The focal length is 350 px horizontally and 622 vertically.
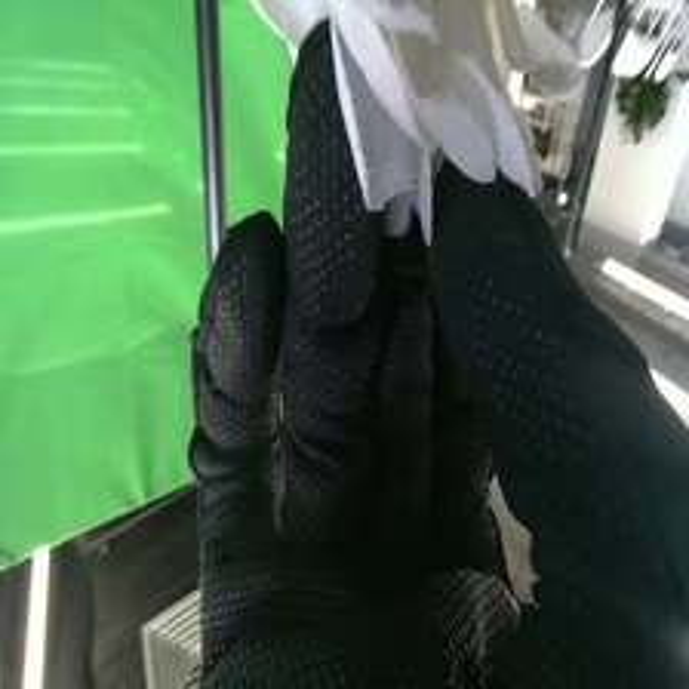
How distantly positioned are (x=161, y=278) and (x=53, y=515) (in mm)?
560

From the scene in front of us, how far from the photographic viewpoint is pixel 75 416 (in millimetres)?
1076

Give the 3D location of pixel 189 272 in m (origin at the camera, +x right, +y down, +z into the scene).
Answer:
(-0.524, -0.130, 1.144)

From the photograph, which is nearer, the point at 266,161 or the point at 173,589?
the point at 266,161

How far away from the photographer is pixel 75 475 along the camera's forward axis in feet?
3.683

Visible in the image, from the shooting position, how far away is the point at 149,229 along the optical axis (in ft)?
3.419

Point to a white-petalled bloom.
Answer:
[438,93]

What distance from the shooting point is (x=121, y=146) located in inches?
37.27

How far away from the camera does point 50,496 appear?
3.600ft

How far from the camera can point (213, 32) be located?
0.294 metres

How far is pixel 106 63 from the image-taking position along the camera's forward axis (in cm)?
87.9

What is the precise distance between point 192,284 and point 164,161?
0.787 ft

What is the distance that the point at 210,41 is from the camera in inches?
11.59

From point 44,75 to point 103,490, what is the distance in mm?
751

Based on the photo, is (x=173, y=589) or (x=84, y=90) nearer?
(x=84, y=90)

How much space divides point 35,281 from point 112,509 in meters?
0.523

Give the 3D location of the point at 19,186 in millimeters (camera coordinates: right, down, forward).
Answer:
(-815, -218, 857)

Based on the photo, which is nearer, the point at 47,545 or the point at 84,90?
the point at 84,90
